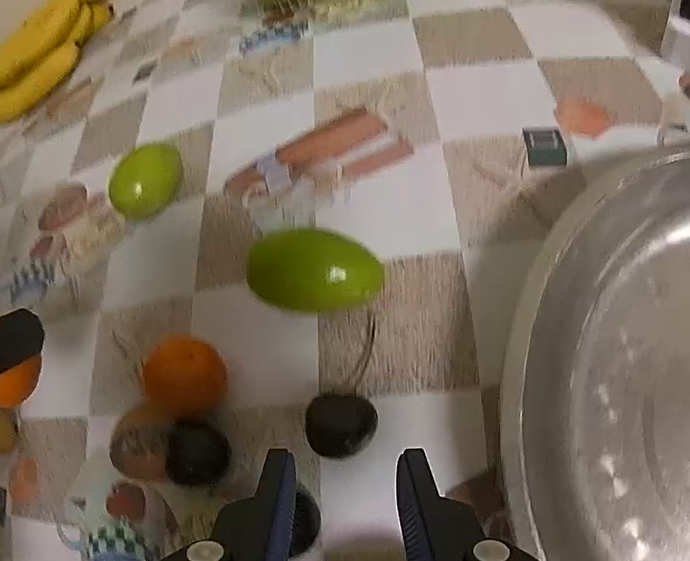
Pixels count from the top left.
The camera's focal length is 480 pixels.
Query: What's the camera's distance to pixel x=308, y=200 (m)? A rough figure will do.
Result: 0.24 m
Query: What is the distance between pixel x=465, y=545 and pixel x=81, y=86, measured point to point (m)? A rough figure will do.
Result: 0.48 m
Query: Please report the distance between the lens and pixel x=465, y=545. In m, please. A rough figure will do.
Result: 0.08 m
